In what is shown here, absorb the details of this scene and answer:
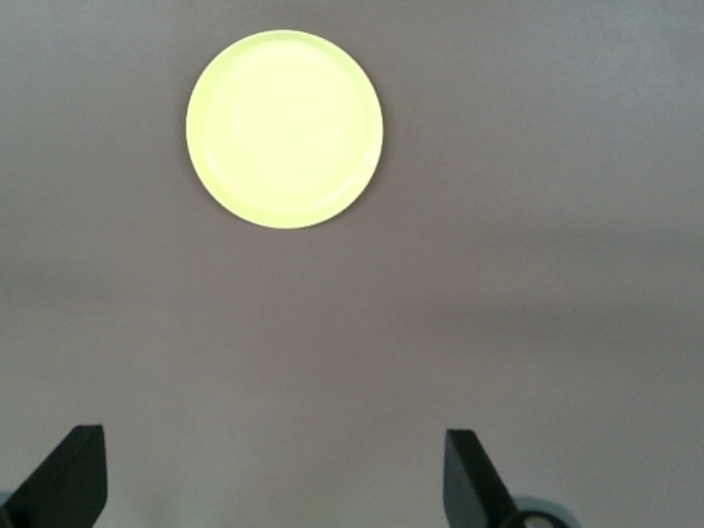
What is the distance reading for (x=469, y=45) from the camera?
0.53 m

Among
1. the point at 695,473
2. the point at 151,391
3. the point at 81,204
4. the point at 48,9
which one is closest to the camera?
the point at 48,9

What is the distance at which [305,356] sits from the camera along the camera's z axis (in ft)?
2.04

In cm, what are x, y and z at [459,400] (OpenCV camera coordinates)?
(11.6, 14.9, 64.4)

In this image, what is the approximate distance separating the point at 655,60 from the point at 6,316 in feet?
2.29

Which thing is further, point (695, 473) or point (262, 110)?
point (695, 473)

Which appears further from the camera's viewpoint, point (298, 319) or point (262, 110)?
point (298, 319)

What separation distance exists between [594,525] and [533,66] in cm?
52.9

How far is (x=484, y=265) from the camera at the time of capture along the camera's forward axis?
1.956 ft

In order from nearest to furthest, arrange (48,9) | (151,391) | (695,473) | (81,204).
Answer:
(48,9), (81,204), (151,391), (695,473)

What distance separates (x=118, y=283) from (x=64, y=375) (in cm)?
12.9

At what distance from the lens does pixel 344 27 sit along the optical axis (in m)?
0.52

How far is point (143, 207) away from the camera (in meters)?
0.56

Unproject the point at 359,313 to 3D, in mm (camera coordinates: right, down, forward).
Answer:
(7, 51, 608)

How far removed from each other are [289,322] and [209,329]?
0.09m

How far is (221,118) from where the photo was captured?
53.5 centimetres

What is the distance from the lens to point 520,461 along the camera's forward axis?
671 mm

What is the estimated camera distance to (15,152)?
543mm

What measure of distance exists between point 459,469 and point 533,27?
0.49m

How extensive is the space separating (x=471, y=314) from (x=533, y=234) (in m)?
0.10

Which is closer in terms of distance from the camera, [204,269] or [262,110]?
[262,110]

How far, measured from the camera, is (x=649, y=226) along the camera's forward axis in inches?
23.21

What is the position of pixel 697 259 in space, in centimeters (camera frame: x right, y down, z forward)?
(35.0, -0.5, 60.2)
